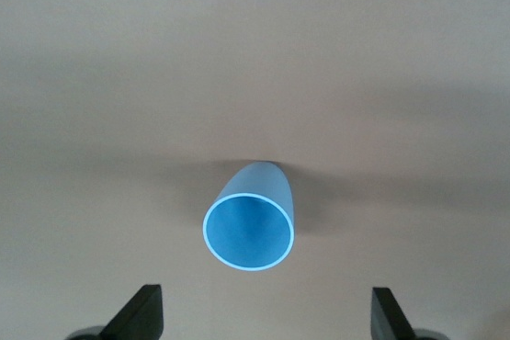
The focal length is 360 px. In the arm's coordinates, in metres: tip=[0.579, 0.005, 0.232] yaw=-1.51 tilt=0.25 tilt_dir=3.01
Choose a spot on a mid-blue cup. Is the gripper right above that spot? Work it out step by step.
Mid-blue cup: pixel (249, 219)
Going straight down, the gripper lands at: (291, 145)
Gap right in the image ≈ -0.045 m
Gap up in the image ≈ -0.074 m
Image right, in the arm's axes = (cos(yaw), sin(yaw)) = (cos(-1.51), sin(-1.51)) = (0.061, -0.998)
Image up, in the arm's axes = (-sin(yaw), cos(yaw)) = (0.998, 0.061)
Move = gap right * image right + gap up * image up = -0.045 * (0.061, -0.998) + (-0.074) * (0.998, 0.061) = (-0.077, 0.040) m
Target = tip + move = (0.579, 0.005) + (-0.077, 0.040) = (0.502, 0.045) m
Length of the move = sqrt((-0.077)^2 + 0.040^2) = 0.087 m
Lined up (within 0.02 m)? 0.087 >= 0.02, so no
